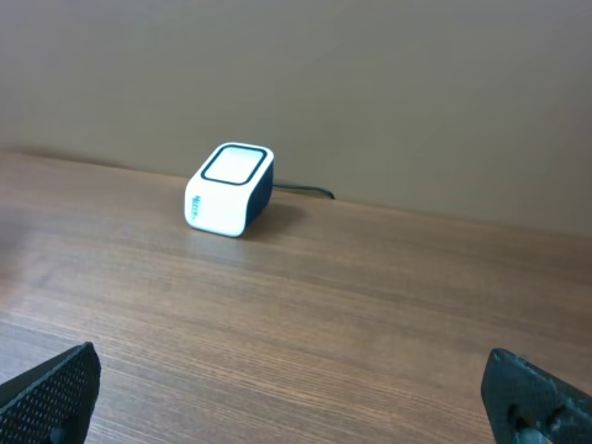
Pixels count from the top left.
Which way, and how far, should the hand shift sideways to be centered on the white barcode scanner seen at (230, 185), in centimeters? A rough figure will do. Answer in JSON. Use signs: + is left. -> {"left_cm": 8}
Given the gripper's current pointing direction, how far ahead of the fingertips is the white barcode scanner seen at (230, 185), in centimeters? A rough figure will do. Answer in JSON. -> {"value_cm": 40}
